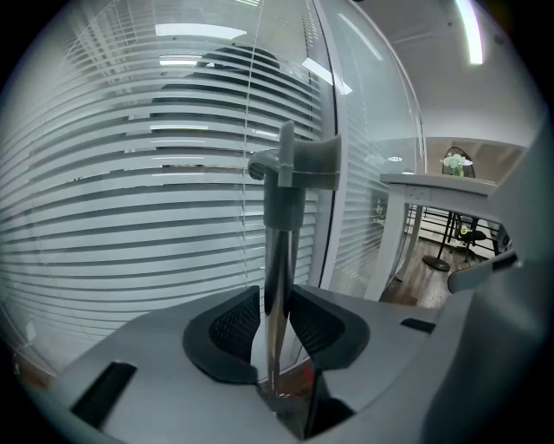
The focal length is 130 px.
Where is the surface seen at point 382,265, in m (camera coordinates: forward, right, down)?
(0.313, 0.306, 0.129)

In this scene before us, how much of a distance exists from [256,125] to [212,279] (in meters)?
0.240

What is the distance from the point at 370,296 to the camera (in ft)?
1.108

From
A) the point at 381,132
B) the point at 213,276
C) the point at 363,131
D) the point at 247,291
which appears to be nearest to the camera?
the point at 247,291

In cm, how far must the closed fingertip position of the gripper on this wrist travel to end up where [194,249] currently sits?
13.1

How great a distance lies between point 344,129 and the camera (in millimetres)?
208

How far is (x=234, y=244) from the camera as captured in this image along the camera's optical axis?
186mm

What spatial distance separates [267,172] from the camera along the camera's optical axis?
67 mm

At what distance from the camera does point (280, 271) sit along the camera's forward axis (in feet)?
0.262

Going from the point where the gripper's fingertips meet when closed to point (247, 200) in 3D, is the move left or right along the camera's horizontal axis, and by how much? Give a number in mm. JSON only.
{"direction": "left", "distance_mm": 52}

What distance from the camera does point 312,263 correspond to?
0.278 metres

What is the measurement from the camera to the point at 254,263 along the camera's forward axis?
0.687 ft

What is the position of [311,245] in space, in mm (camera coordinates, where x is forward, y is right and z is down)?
(267, 70, 51)

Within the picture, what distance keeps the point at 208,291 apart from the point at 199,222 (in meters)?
0.112

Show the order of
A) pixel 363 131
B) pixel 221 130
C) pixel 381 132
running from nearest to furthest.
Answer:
1. pixel 221 130
2. pixel 363 131
3. pixel 381 132

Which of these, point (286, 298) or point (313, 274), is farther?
point (313, 274)

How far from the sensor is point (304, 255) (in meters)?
0.263

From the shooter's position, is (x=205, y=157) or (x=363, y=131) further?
(x=363, y=131)

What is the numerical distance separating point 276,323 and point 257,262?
0.126m

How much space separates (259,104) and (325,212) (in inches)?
8.58

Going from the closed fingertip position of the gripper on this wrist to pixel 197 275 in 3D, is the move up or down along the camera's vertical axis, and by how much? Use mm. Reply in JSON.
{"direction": "down", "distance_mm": 25}

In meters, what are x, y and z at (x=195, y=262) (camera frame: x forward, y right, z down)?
(0.162, -0.116, 0.057)

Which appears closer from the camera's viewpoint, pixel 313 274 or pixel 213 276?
pixel 213 276

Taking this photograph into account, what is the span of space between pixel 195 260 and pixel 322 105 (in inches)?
14.08

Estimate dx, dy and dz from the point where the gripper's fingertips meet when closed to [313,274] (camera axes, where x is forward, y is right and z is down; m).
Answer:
(0.170, 0.074, 0.067)

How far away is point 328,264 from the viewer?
254 mm

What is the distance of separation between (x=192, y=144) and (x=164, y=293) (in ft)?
0.695
